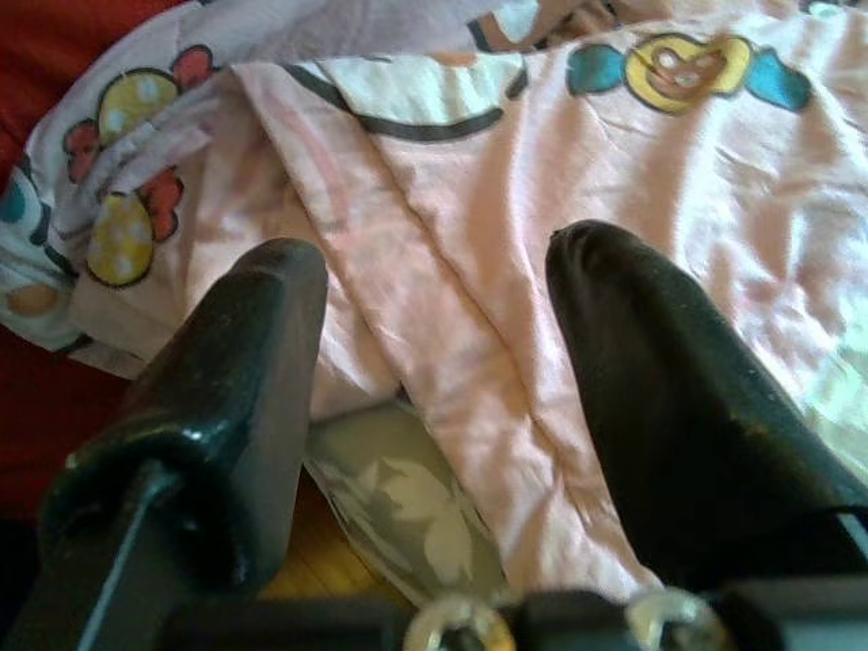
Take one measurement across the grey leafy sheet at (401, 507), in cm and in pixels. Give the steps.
Actual size: about 11.4 cm
Edge pixels: (346, 415), (451, 590)
Size in pixels = sqrt((451 - 346)^2 + (590 - 415)^2) = 204 px
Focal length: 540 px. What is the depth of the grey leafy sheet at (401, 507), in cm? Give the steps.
Depth = focal length * actual size / size in pixels = 540 * 11.4 / 204 = 30.2 cm
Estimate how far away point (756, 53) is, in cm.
31.4
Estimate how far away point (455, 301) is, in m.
0.283
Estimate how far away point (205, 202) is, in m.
0.313
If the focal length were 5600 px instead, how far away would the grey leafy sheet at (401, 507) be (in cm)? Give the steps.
Depth = focal length * actual size / size in pixels = 5600 * 11.4 / 204 = 312.9 cm
